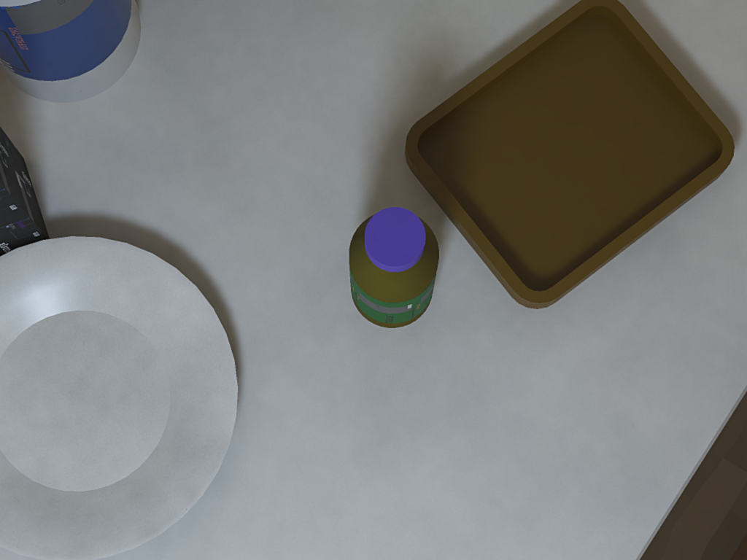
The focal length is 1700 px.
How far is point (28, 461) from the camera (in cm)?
93.4
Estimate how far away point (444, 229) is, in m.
0.965
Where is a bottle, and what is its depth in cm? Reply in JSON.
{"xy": [393, 267], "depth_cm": 83.3}
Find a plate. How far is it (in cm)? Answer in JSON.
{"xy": [105, 397], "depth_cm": 94.2}
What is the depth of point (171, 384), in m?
0.943
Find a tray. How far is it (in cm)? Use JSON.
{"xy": [568, 151], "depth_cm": 97.1}
